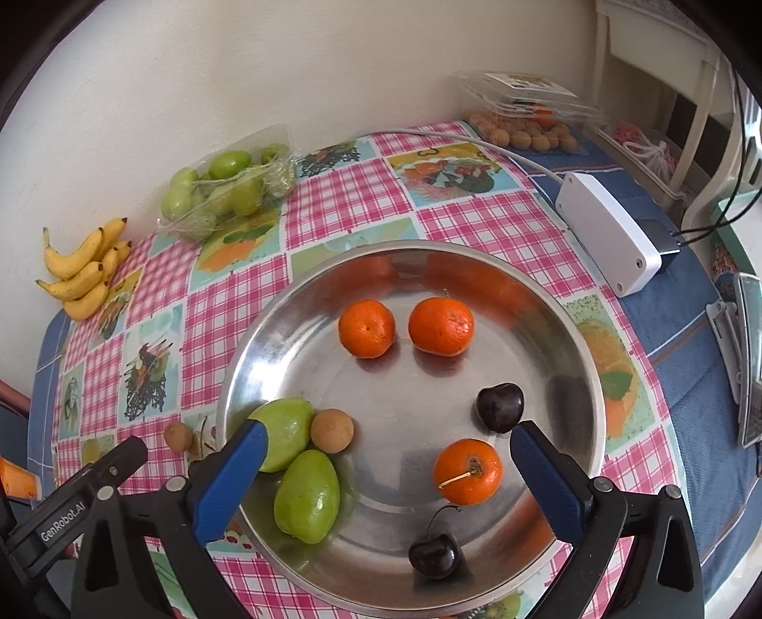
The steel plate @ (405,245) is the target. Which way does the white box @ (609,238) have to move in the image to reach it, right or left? left
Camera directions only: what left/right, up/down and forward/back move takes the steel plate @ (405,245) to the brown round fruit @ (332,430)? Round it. 4 centimetres left, 12 centimetres down, 4 centimetres back
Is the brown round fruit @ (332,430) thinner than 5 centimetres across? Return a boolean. true
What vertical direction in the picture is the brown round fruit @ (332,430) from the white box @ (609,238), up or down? down
